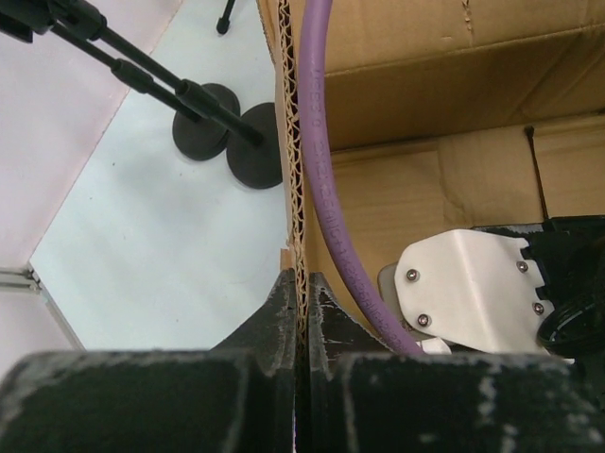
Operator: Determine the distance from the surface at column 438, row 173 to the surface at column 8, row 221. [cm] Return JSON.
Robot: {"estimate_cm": 68.5}
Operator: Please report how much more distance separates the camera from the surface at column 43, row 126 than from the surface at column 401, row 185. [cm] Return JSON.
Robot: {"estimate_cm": 32.2}
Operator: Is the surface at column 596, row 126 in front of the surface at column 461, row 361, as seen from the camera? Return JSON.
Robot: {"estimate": false}
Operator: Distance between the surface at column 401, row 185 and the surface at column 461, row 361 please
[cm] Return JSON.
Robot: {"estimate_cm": 28.4}
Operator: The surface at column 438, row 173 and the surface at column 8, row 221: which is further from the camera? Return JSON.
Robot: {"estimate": "surface at column 8, row 221"}
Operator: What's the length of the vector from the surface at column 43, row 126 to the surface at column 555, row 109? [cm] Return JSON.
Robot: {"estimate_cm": 68.0}
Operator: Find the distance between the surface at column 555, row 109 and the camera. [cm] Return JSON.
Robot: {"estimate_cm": 27.4}
